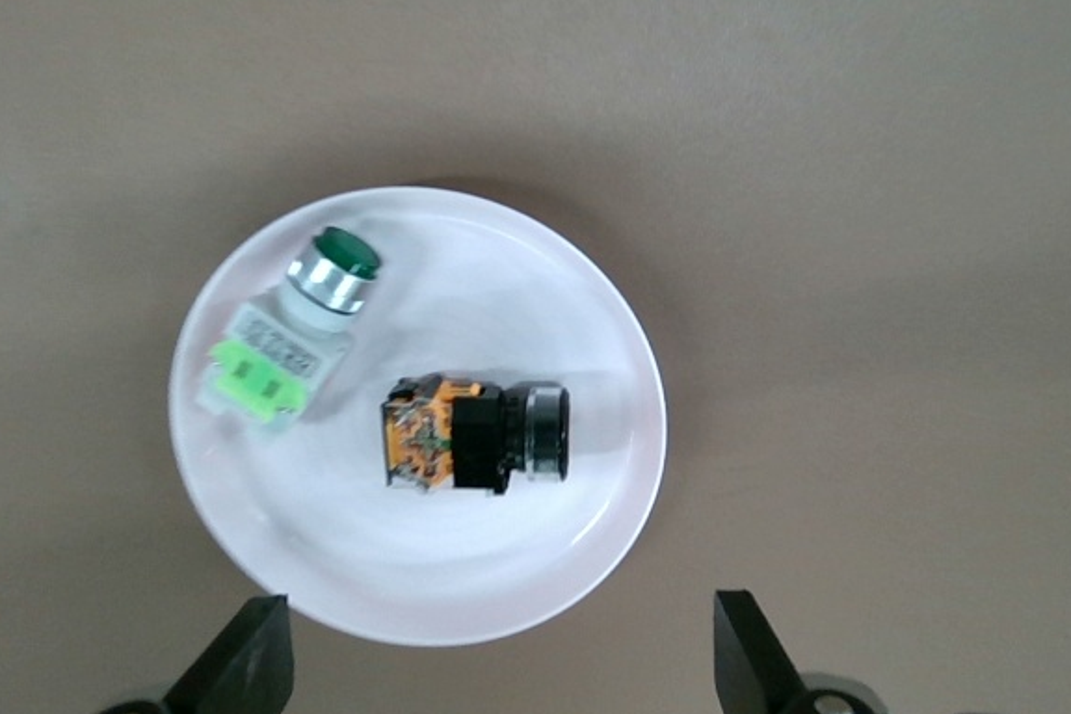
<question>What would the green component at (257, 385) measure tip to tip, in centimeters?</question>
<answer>Tip to tip, the green component at (257, 385) measures about 3.6cm.</answer>
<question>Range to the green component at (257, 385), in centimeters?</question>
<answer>From the viewpoint of this photo, the green component at (257, 385) is 25.2cm away.</answer>
